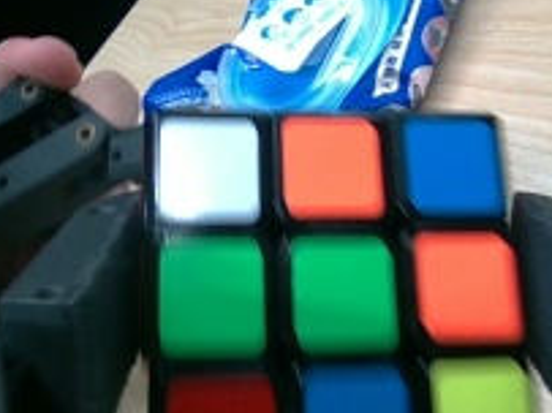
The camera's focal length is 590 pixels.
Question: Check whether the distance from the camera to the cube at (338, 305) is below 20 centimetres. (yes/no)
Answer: Yes.

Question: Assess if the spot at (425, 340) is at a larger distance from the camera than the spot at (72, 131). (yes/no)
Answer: No.

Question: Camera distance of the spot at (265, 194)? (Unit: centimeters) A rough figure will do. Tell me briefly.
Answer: Looks like 9 centimetres.

